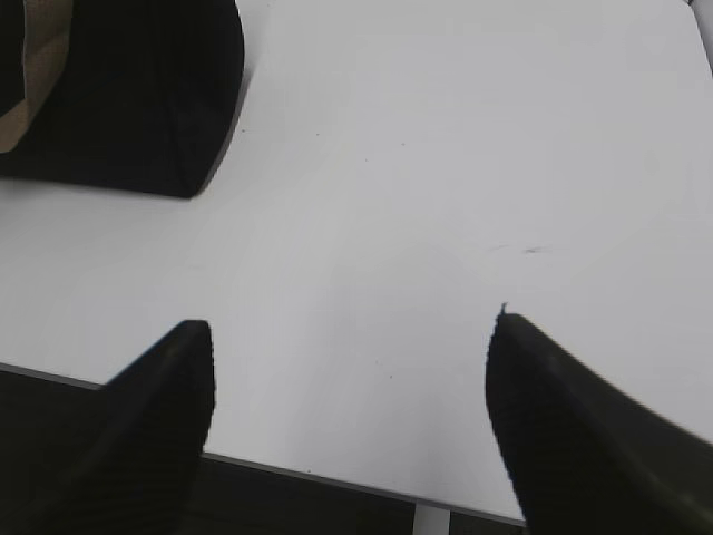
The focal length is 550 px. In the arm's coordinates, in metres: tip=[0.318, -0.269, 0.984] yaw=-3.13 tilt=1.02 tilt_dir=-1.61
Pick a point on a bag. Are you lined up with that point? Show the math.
Bag: pixel (123, 88)
Where the gripper would land if it went straight down: (320, 509)
Gap right in the image ≈ -0.131 m
Gap up in the image ≈ 0.236 m
Image right, in the arm's axes = (cos(yaw), sin(yaw)) = (cos(-3.13), sin(-3.13)) = (-1.000, -0.012)
Image up, in the arm's axes = (-sin(yaw), cos(yaw)) = (0.012, -1.000)
Move = gap right × image right + gap up × image up = -0.131 × (-1.000, -0.012) + 0.236 × (0.012, -1.000) = (0.134, -0.234) m
Target = tip + move = (0.318, -0.269) + (0.134, -0.234) = (0.452, -0.503) m
Length of the move = √(0.134² + (-0.234)²) = 0.270 m
Lined up (within 0.02 m)? 0.270 ≥ 0.02, so no
